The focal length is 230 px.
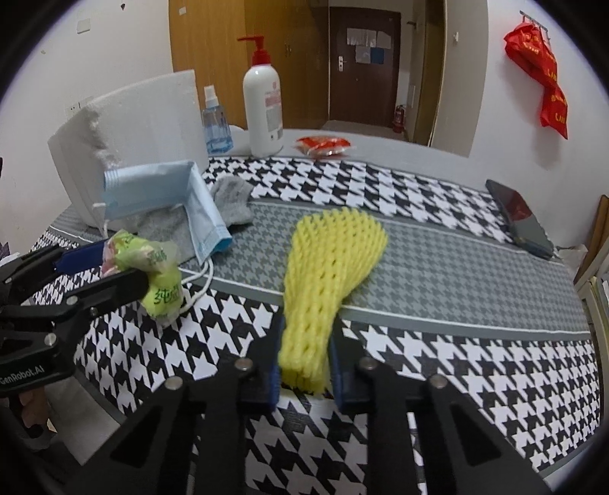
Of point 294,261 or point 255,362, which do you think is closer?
point 255,362

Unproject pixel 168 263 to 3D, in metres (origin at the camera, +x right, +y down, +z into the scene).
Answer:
(-0.075, 0.002, 0.112)

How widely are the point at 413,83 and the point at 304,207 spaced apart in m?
3.280

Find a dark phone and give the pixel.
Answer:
(522, 221)

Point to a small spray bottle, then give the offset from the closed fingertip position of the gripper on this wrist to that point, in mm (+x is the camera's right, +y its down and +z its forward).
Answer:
(216, 126), offset (-156, -269, 209)

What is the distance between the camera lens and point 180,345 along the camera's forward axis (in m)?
0.132

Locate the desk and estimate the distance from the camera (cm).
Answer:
[457,305], 14.7 cm

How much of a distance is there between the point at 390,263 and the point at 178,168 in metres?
0.199

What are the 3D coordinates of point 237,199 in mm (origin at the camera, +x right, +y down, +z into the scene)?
(-70, -62, 228)

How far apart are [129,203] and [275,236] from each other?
13.2cm

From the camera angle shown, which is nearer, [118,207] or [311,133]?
[118,207]

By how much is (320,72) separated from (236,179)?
3169 millimetres

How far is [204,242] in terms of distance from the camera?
0.173 meters

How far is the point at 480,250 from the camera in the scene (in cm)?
18.6

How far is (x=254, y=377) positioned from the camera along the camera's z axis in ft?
0.243

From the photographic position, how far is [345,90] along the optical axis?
9.381 ft

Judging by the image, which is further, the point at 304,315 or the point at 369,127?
the point at 369,127

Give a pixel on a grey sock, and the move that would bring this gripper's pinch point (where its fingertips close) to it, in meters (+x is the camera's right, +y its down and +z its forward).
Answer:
(232, 202), offset (-0.076, -0.095, 0.099)

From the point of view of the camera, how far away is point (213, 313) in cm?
15.1

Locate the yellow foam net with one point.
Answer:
(327,274)

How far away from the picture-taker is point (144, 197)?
0.157m

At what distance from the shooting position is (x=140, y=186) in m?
0.147
